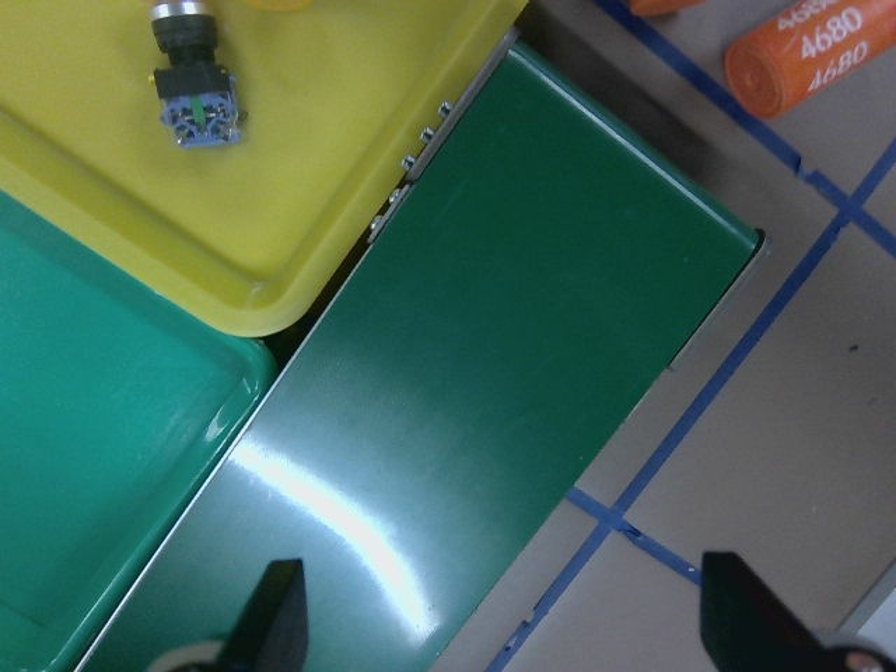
remaining end effector advance to the cylinder at (801, 52)? [centimeters] Number only.

19.5

How far do I shift left or right to line up with the cylinder at (801, 52)? [centimeters]

right: 16.8

In its own camera frame, must the tool tip rise or drop to point straight at the cylinder at (801, 52)?

up

